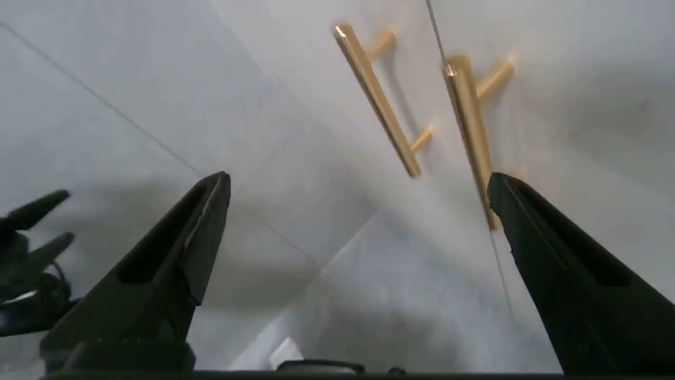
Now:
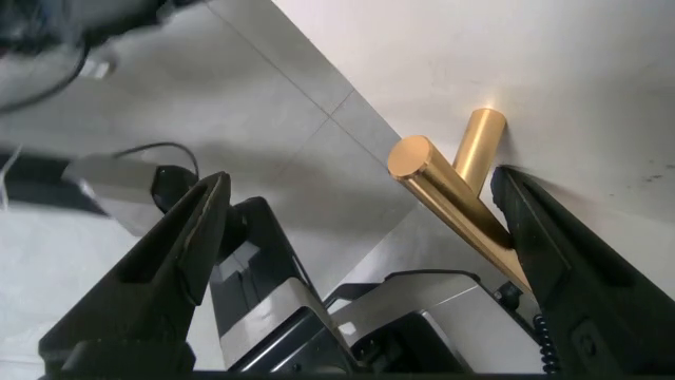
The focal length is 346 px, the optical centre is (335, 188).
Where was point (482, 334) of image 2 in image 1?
out of view
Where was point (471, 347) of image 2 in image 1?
out of view
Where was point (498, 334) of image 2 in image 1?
out of view
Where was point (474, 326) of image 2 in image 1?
out of view
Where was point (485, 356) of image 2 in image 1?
out of view
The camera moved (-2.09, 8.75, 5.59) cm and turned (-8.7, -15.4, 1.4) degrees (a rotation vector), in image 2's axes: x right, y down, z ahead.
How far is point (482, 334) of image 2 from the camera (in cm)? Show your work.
In image 1: out of view, so can't triangulate
Estimated depth ~ 69.9 cm
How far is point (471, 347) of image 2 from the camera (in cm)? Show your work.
In image 1: out of view, so can't triangulate
Estimated depth ~ 70.8 cm
